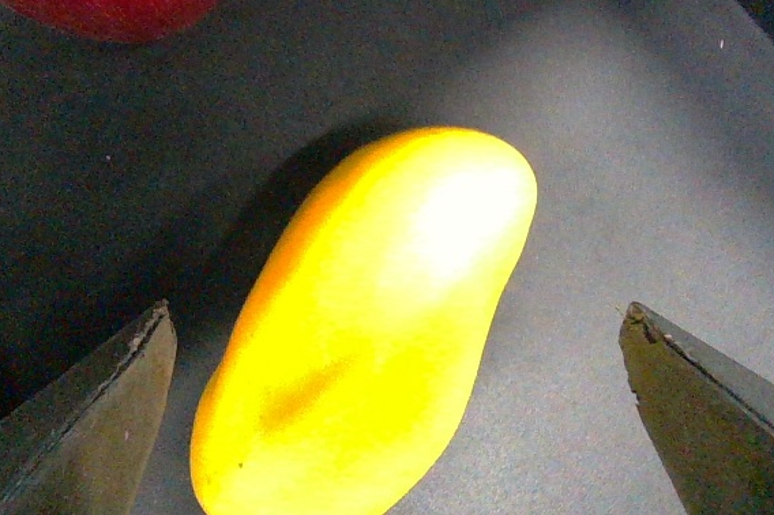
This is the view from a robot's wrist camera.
fingertips to the mango at (337,393) under 5 centimetres? (Y/N)
=> Y
